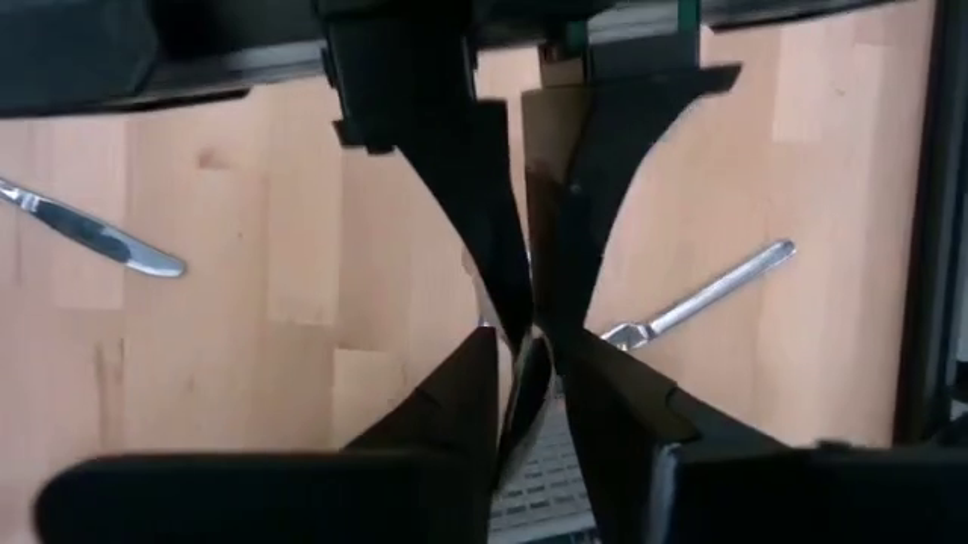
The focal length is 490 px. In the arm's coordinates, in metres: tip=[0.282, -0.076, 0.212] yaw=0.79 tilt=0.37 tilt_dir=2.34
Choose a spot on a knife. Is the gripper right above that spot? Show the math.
Knife: at (85, 228)
Going straight down, the gripper lands at: (528, 349)
Error right in the picture ~ -0.267 m
Error up in the picture ~ 0.048 m
Picture right, in the arm's axes = (cos(yaw), sin(yaw)) = (cos(0.79), sin(0.79)) = (0.704, 0.710)
Picture up, in the arm's axes = (-sin(yaw), cos(yaw)) = (-0.710, 0.704)
Move = error right * picture right + error up * picture up = -0.267 * (0.704, 0.710) + 0.048 * (-0.710, 0.704) = (-0.222, -0.156) m
Goal = tip + move = (0.282, -0.076) + (-0.222, -0.156) = (0.060, -0.232) m
Distance to move = sqrt((-0.222)**2 + (-0.156)**2) = 0.271 m
Lined up (within 0.02 m)? 0.271 >= 0.02, so no
